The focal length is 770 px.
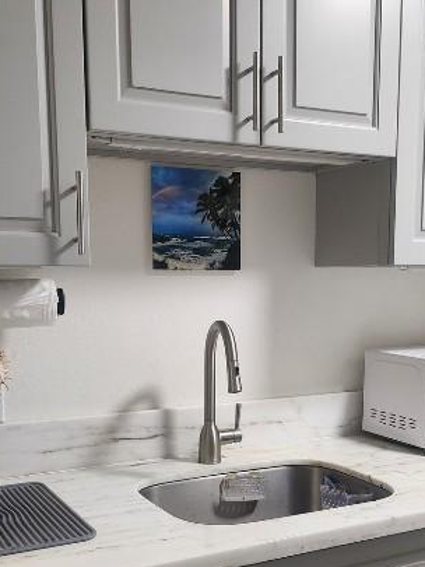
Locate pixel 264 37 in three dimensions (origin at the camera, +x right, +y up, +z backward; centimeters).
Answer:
(12, 54, -177)

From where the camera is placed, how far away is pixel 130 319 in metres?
2.02

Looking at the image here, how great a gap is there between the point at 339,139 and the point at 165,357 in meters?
0.72

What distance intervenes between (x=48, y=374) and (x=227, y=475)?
1.70 feet

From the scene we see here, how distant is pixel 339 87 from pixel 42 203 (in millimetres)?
767

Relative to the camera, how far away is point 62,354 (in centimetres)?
194

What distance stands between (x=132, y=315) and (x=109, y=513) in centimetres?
61

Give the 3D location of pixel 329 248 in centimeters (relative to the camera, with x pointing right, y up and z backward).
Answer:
(34, 10, -221)

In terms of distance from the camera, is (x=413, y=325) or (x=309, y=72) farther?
(x=413, y=325)

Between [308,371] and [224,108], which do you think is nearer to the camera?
[224,108]

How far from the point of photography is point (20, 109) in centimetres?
152

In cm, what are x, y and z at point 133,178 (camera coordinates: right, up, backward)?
(-20, 26, -201)

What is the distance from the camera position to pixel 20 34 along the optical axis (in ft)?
5.00

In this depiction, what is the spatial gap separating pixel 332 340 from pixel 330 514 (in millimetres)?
861

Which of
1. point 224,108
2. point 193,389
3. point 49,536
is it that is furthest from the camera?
point 193,389

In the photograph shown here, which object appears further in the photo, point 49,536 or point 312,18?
point 312,18

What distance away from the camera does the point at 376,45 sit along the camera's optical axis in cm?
192

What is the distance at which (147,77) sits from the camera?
1644 millimetres

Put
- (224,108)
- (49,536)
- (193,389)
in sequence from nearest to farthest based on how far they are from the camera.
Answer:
(49,536) < (224,108) < (193,389)

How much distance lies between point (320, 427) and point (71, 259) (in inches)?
40.8

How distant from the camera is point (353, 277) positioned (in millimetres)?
2365

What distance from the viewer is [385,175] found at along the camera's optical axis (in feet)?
6.54

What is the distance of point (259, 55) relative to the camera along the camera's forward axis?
1762 mm
